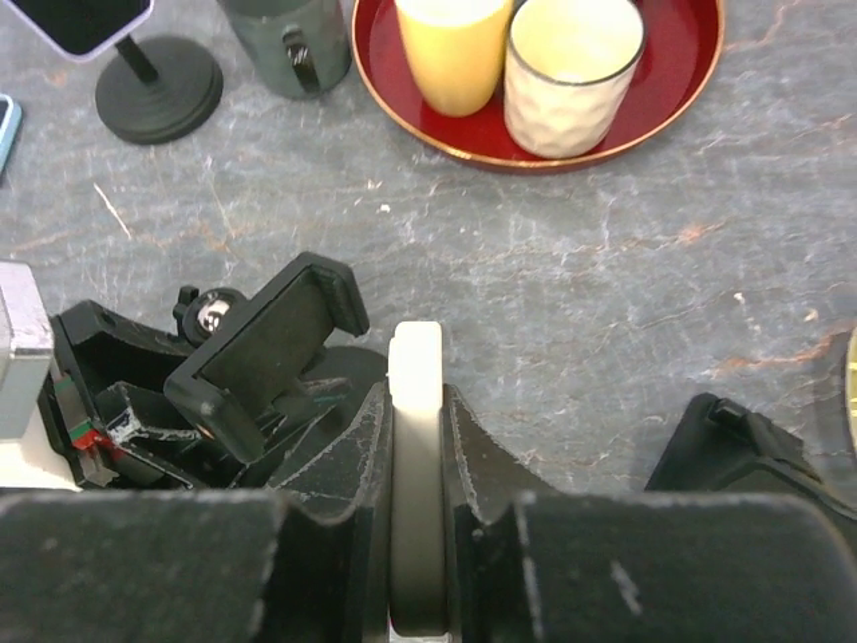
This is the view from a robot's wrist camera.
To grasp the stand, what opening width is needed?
Looks like 0.112 m.
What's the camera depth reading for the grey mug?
It's about 0.375 m away.
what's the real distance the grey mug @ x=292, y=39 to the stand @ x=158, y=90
Close to 0.152 m.
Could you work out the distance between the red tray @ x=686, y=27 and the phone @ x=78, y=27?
I get 0.462 m.
